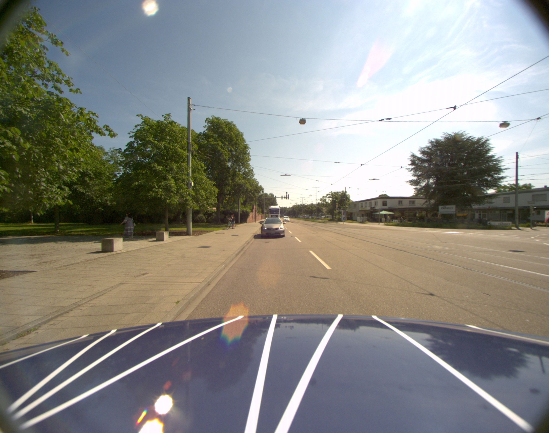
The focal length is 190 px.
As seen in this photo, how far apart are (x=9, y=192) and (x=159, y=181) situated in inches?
306

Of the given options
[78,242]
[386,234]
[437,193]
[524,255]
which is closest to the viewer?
[524,255]

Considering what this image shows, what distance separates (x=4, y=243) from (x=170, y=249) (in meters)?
8.87

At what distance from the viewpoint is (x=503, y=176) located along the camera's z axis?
34597 millimetres

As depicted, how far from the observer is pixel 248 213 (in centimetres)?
3251

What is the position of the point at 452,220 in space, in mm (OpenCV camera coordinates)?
(32994, 359, 36011)

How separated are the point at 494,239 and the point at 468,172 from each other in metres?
30.6

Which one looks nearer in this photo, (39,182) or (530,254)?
(39,182)

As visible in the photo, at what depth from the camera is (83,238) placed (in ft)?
40.4

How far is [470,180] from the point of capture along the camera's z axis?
3372 cm

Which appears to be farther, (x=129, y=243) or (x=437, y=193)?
(x=437, y=193)

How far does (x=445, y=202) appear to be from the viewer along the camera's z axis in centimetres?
3943

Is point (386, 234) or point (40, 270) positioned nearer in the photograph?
point (40, 270)

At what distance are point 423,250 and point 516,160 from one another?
1483 inches

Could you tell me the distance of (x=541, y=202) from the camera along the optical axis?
119ft

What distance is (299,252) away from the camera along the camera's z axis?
28.0 feet

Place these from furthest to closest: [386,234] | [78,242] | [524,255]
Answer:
[386,234] → [78,242] → [524,255]

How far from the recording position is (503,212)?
4527 cm

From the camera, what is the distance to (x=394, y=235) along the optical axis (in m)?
16.3

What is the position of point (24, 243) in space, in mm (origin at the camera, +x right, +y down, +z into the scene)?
(-13028, 1262, 9987)

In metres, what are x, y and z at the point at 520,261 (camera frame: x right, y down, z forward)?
(9.09, 1.61, 7.16)

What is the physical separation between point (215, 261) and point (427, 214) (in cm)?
5755

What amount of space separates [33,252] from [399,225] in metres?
43.2
